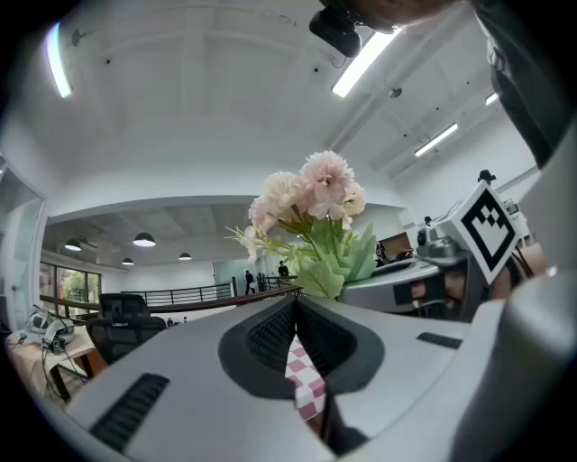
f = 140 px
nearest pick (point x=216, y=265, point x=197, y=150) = point x=197, y=150
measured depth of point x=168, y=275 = 4.99 metres
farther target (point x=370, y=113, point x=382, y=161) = point x=382, y=161
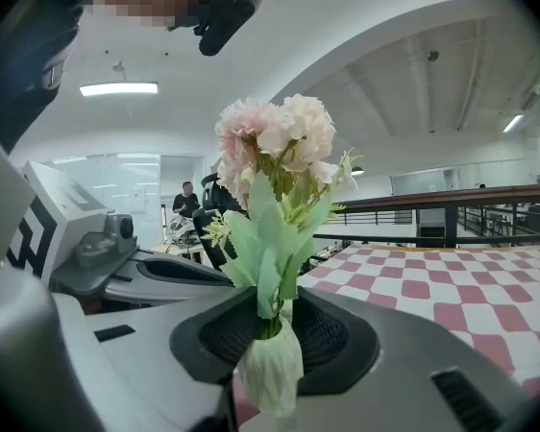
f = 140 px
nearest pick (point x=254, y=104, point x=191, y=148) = point x=254, y=104
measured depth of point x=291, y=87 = 1.19 metres
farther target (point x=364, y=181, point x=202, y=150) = point x=364, y=181
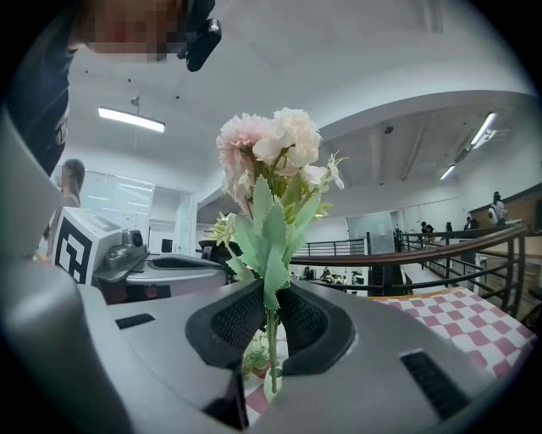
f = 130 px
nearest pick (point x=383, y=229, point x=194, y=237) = point x=194, y=237
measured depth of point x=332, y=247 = 6.36 metres
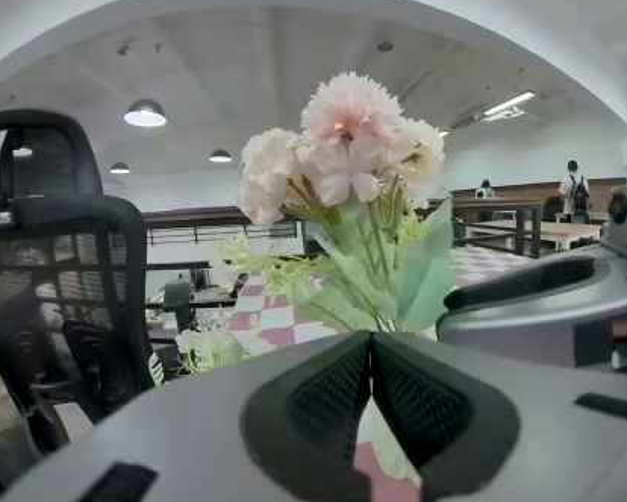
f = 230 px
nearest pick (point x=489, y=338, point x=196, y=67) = point x=489, y=338
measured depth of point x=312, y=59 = 3.22 metres
